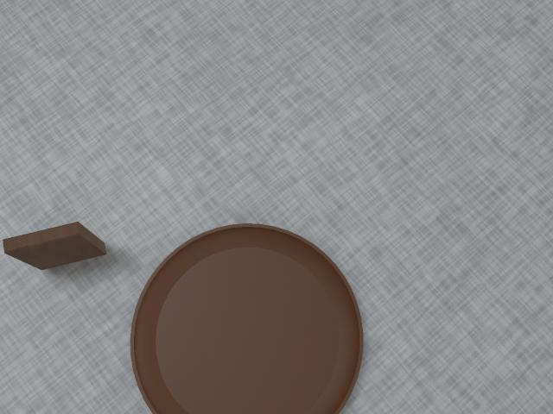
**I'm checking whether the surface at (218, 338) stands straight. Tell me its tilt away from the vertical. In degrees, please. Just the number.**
90

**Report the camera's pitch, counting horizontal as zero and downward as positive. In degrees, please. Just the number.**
75

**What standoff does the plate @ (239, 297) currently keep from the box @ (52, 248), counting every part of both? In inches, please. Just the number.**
1.3

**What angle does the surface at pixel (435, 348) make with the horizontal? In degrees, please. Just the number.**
0

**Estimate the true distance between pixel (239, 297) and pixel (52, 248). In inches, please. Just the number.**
4.4

